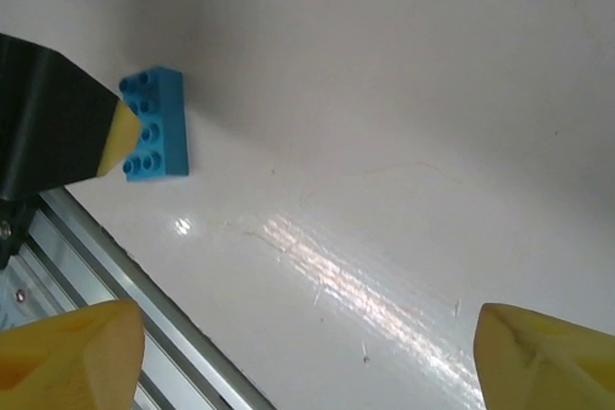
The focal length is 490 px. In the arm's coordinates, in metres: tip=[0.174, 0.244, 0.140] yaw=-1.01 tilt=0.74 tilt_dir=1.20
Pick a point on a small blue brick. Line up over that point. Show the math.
Small blue brick: pixel (153, 91)
Where the gripper would land: (452, 261)
Gap right in the picture ≈ -0.162 m
Gap up in the picture ≈ 0.086 m
Picture right, in the arm's axes = (cos(yaw), sin(yaw)) = (cos(-1.01), sin(-1.01)) = (0.532, -0.847)
Picture up, in the arm's axes = (-sin(yaw), cos(yaw)) = (0.847, 0.532)
Move = gap right · picture right + gap up · picture up = -0.162 · (0.532, -0.847) + 0.086 · (0.847, 0.532) = (-0.013, 0.183) m
New position = tip + move = (0.174, 0.244) + (-0.013, 0.183) = (0.161, 0.427) m
Length of the move = √((-0.013)² + 0.183²) = 0.183 m
Lined up before moving (within 0.02 m)? 0.183 ≥ 0.02, so no
